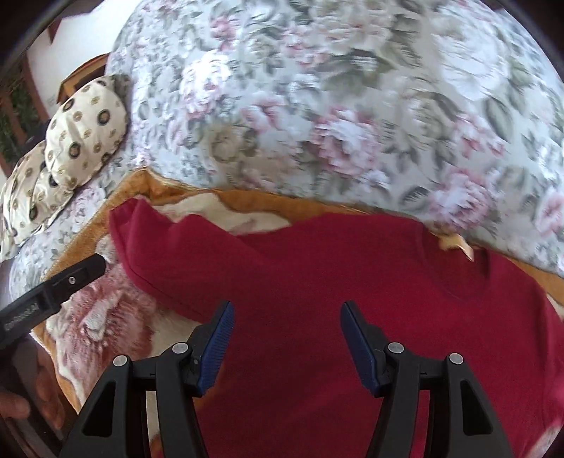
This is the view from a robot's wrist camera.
In the real scene, the surface at (419, 211) and the surface at (321, 177) are separated by 0.130 metres, point to point.
The surface at (419, 211) has a depth from the camera of 0.222 metres.
From the look of it, the surface at (321, 177) is 0.261 metres from the camera.
Checking the surface at (342, 125) against the surface at (173, 136), the one with less depth is the surface at (342, 125).
In camera coordinates, the surface at (282, 65) has a depth of 0.202 metres.
Taking depth into account, the surface at (342, 125) and the surface at (269, 274) are 0.179 metres apart.
The camera depth at the surface at (269, 274) is 0.186 metres.
